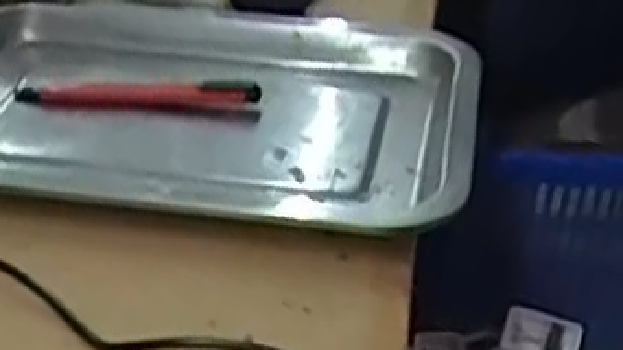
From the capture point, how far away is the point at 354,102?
621 millimetres

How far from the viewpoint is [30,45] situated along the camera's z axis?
69.4cm

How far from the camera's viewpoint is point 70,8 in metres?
0.691

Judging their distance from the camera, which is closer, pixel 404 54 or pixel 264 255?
pixel 264 255

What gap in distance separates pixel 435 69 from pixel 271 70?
9.9cm

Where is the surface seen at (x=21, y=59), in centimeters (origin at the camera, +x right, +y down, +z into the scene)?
(-18.2, -7.2, 69.7)

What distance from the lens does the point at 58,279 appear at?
51.5cm

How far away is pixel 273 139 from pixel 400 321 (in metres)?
0.146

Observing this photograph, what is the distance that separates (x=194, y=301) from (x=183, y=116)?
148 millimetres

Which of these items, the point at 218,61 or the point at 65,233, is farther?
the point at 218,61

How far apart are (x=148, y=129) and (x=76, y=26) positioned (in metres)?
0.121

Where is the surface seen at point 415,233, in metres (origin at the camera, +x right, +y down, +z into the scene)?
(0.047, 0.026, 0.502)

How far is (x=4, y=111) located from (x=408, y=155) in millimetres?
228

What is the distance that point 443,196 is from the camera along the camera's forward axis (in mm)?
515

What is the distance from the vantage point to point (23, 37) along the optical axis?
27.22 inches

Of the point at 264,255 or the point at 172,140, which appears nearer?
the point at 264,255

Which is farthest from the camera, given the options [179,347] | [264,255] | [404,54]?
[404,54]

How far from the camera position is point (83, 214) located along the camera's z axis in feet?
1.695

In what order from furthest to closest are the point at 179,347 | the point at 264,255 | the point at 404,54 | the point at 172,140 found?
the point at 404,54
the point at 172,140
the point at 264,255
the point at 179,347

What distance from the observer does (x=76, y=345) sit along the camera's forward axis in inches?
17.58

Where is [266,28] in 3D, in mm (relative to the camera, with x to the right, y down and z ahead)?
(-28, -90, 687)

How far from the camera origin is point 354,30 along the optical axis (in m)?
0.673

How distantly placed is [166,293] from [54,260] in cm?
5.8
